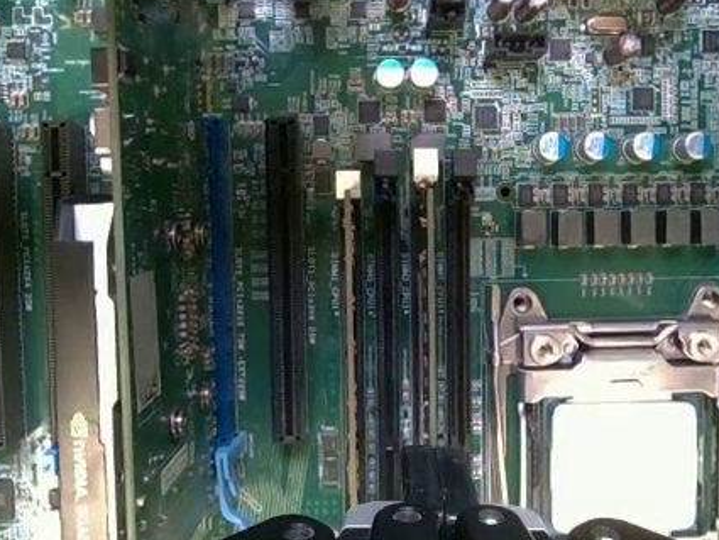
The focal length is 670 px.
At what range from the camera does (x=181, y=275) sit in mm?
154

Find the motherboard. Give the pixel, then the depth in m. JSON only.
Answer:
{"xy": [181, 102], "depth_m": 0.156}

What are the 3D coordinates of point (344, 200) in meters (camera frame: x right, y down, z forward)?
(-0.004, -0.018, 0.174)

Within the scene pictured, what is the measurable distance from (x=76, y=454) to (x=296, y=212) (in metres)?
0.089

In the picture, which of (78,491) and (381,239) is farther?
(381,239)

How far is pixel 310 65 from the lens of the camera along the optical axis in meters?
0.189

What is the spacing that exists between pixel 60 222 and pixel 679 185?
0.536ft

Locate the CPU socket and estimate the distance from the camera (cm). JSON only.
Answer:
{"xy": [621, 358], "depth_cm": 18.9}

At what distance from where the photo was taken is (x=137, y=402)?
0.417 ft

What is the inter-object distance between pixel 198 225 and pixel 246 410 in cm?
5.8

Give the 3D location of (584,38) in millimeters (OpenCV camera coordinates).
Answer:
(65, -67, 189)

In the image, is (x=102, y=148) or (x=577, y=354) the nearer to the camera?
(x=102, y=148)

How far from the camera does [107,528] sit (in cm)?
12.5

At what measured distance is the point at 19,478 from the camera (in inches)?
7.71

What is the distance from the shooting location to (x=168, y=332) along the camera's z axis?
0.145 m

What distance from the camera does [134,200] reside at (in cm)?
12.6

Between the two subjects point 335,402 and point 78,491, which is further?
point 335,402

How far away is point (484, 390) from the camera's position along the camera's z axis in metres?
0.193
